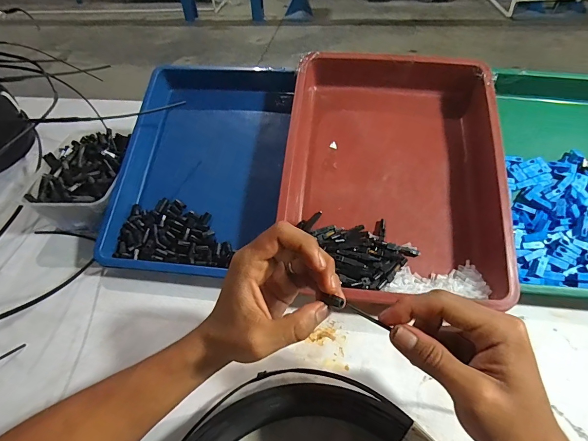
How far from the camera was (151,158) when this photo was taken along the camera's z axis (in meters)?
0.51

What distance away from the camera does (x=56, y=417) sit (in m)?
0.25

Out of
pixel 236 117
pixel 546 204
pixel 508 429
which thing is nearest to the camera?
pixel 508 429

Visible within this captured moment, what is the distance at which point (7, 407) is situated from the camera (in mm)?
328

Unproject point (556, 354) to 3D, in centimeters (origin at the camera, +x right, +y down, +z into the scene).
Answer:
(27.3, 13.9, 35.3)

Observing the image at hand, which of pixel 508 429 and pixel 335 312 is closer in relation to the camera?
pixel 508 429

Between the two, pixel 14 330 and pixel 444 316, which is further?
pixel 14 330

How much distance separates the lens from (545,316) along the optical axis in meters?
0.38

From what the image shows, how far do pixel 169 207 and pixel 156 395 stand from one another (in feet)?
0.89

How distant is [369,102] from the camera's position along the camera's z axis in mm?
509

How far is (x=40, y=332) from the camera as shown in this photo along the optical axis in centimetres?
38.5

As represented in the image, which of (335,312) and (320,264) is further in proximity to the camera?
(335,312)

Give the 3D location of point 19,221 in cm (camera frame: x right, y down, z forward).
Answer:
(-39.1, 0.1, 48.4)

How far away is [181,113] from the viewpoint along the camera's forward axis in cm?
52.6

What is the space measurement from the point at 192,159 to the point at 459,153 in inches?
15.08

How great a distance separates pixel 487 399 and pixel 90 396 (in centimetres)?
27.6

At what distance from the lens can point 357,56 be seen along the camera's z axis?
0.49 meters

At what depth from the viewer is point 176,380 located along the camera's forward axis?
0.26 meters

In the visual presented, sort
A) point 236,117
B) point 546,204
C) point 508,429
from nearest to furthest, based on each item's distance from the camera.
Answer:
point 508,429 < point 546,204 < point 236,117

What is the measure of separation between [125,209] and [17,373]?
21.3 centimetres

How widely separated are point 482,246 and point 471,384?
25.6cm

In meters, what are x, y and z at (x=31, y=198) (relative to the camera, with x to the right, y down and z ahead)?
(-0.343, -0.029, 0.445)

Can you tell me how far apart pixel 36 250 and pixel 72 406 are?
0.993 ft
